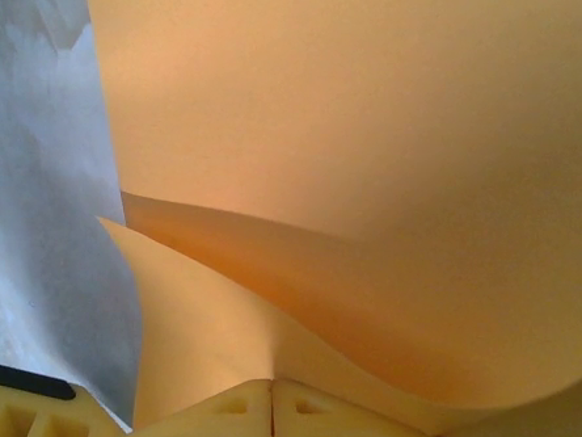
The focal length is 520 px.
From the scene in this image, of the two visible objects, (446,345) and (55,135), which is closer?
(446,345)

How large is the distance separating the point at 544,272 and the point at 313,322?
0.121 ft

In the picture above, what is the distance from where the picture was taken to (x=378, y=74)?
60 mm

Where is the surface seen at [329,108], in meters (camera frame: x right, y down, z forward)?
(0.005, -0.014, 0.066)

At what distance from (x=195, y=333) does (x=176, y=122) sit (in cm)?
4.4

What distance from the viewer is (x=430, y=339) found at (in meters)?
0.067

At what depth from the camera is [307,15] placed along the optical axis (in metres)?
0.064

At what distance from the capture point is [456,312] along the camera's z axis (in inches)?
2.47

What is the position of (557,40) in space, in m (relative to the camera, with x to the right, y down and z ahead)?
(0.024, -0.016, 0.046)

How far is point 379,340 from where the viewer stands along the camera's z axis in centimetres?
7.3

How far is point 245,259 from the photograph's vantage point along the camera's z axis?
0.089 metres

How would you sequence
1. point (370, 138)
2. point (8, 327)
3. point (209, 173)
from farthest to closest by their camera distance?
point (8, 327) > point (209, 173) > point (370, 138)

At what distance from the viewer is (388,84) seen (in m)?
0.059

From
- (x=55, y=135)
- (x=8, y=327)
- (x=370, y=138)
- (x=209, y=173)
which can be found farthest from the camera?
(x=8, y=327)

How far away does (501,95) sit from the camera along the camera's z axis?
51 mm

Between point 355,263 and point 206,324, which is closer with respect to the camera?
point 355,263

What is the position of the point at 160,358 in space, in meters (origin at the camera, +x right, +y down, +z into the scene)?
(-0.031, 0.033, 0.121)

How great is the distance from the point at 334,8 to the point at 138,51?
0.046 m

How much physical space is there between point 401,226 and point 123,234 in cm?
7.4

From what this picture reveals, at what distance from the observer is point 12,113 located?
0.148m

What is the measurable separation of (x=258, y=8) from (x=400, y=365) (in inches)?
2.06

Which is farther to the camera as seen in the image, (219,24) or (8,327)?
(8,327)

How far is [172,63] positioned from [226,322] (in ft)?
0.157
